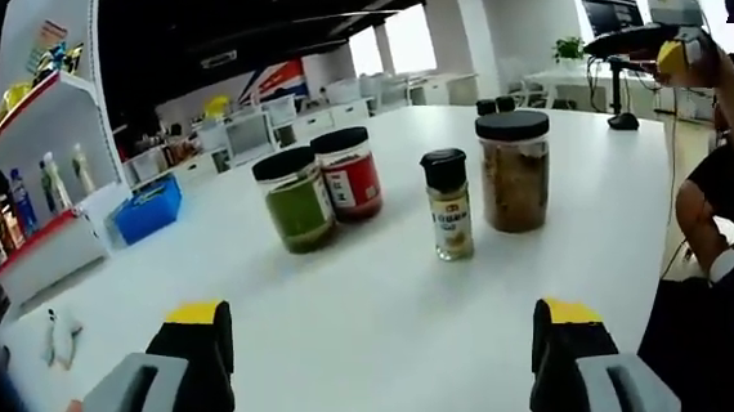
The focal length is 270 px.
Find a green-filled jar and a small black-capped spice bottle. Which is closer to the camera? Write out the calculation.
Green-filled jar: at (298, 198), depth ≈ 31.5 cm
Small black-capped spice bottle: at (450, 204), depth ≈ 24.1 cm
Comparison: 24.1 < 31.5
Closer: small black-capped spice bottle
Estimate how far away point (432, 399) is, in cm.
13.3
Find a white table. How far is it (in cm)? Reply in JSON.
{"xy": [385, 286], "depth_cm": 25.4}
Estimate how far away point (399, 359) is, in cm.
17.2
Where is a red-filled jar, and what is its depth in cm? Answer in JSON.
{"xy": [349, 174], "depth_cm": 36.1}
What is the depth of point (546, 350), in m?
0.062
